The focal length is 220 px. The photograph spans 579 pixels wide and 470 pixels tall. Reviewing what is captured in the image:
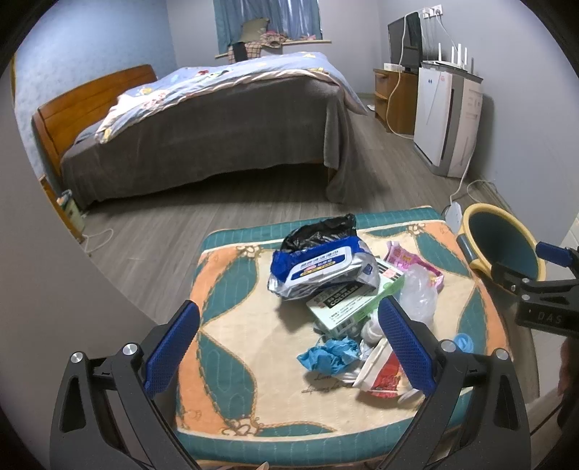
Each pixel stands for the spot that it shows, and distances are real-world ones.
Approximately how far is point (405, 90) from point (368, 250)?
1.53m

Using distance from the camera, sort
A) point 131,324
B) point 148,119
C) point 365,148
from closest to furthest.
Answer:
point 131,324 < point 148,119 < point 365,148

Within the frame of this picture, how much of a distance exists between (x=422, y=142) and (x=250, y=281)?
1268 mm

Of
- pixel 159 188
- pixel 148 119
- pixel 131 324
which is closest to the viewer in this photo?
pixel 131 324

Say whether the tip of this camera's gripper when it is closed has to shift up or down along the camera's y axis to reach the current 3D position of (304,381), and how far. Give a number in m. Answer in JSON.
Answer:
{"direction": "down", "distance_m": 0.146}

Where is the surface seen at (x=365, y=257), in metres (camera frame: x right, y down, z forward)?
(0.097, 0.024, 0.275)

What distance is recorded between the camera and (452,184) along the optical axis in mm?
901

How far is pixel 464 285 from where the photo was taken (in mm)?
287

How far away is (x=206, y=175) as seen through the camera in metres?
0.92

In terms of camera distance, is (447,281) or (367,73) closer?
(447,281)

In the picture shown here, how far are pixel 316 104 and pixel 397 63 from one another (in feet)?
4.32

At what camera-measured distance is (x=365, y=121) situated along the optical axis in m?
1.67

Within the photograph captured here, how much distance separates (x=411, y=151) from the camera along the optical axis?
46.34 inches

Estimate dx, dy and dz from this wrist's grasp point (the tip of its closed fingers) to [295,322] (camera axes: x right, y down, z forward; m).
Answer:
(0.009, 0.085, 0.173)

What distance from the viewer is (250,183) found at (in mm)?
1028

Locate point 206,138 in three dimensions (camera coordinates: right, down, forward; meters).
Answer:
(-0.341, -0.408, 0.795)

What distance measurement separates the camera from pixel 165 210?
3.178ft

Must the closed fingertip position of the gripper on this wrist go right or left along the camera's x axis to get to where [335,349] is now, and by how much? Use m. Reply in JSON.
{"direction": "right", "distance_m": 0.053}

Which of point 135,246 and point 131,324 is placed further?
point 135,246

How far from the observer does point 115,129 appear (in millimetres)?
782

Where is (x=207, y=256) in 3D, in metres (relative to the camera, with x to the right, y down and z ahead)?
(-0.157, 0.033, 0.405)

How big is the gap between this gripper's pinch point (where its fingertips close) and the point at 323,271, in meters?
0.15

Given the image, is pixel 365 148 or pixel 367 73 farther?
pixel 367 73

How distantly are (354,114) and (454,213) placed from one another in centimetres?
160.3

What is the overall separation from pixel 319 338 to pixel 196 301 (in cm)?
20.5

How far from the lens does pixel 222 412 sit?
0.21m

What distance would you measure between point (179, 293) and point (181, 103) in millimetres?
745
